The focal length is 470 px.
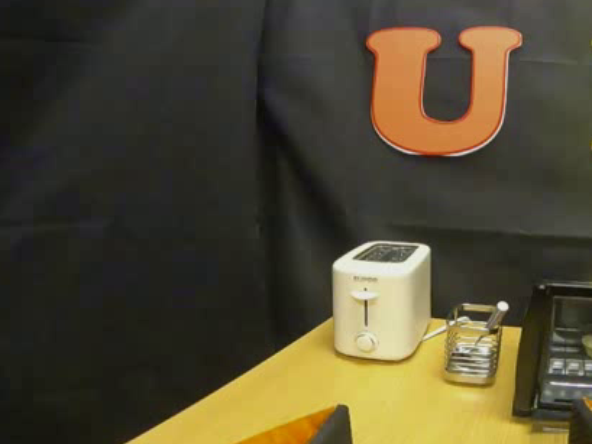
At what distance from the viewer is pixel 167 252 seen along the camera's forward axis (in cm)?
83.8

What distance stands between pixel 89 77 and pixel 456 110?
0.68m

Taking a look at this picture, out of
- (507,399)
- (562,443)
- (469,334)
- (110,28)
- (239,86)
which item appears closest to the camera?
(562,443)

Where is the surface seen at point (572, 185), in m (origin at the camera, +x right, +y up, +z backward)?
(0.487, 0.075, -0.715)

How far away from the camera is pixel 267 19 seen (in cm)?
94.2

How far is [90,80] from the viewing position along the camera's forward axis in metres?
0.69

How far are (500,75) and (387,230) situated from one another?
408 mm

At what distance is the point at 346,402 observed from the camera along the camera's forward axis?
1.666 ft

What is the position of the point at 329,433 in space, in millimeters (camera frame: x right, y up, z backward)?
(5, -71, -127)

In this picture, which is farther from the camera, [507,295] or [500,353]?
[507,295]

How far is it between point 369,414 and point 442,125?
0.61m

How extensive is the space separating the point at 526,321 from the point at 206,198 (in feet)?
2.10

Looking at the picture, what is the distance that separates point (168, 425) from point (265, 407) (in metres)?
0.12

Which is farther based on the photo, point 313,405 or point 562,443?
point 313,405

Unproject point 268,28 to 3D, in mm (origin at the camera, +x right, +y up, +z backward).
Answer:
(-90, 471, -944)

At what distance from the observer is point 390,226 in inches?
35.04

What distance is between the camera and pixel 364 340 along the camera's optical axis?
0.62 metres

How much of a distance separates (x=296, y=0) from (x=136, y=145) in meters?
0.49

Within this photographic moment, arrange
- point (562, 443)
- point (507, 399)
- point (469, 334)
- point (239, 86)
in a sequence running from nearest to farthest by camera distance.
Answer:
point (562, 443)
point (507, 399)
point (469, 334)
point (239, 86)

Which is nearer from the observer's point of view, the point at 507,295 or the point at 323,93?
the point at 507,295

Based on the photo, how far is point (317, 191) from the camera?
95.8cm

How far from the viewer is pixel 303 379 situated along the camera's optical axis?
1.881 feet

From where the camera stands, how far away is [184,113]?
0.83 meters
